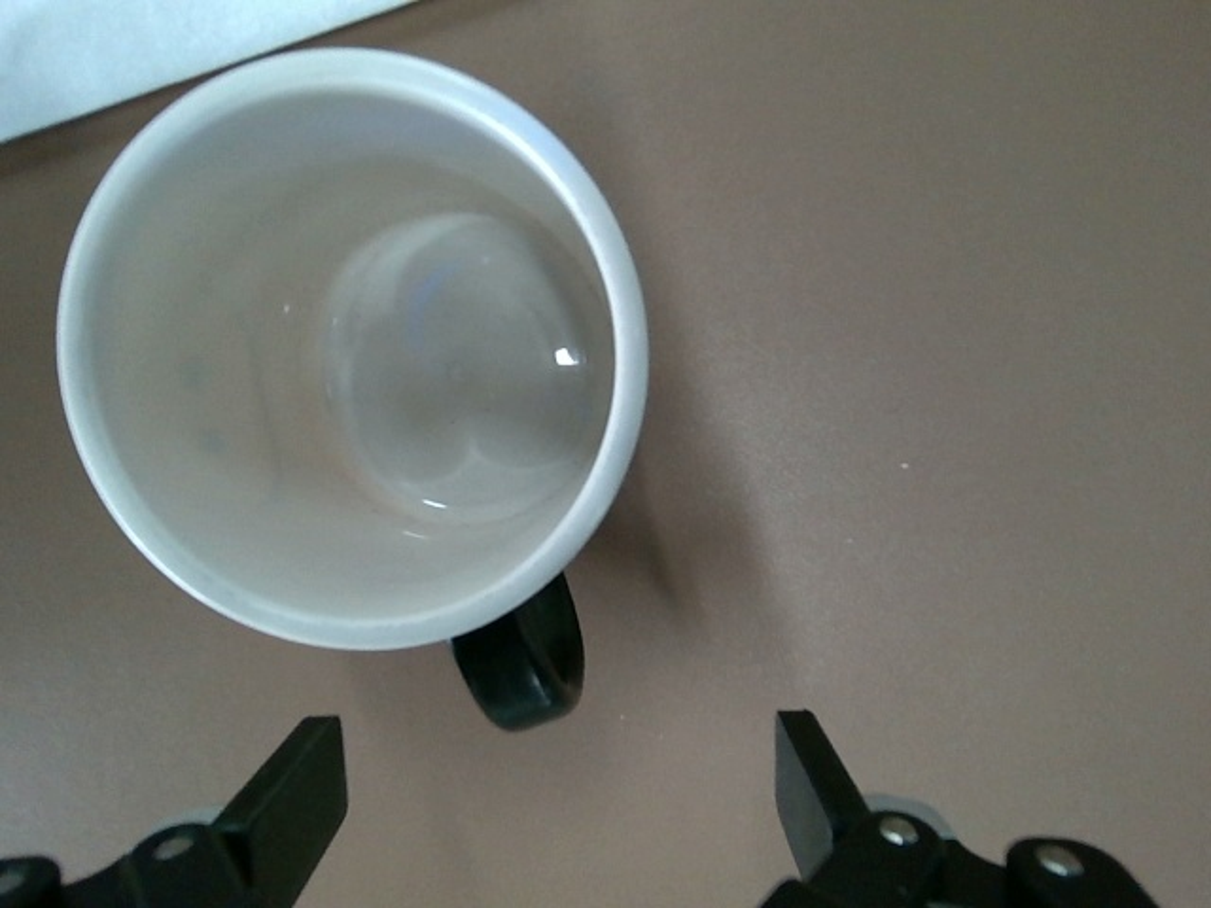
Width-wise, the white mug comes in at 9.5 centimeters.
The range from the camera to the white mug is 20.1 centimeters.
